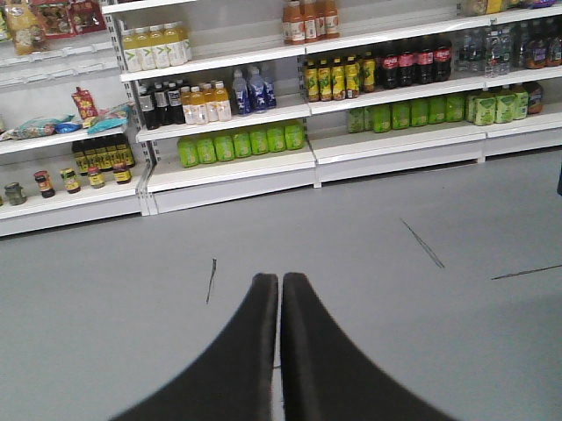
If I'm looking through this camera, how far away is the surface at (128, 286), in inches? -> 70.4 in
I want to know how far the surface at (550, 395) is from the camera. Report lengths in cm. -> 109.4 cm
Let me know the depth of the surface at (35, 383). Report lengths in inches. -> 54.2 in
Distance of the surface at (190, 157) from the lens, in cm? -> 243.1 cm
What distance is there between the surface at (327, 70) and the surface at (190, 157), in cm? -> 87.7 cm
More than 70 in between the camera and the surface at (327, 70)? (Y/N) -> Y
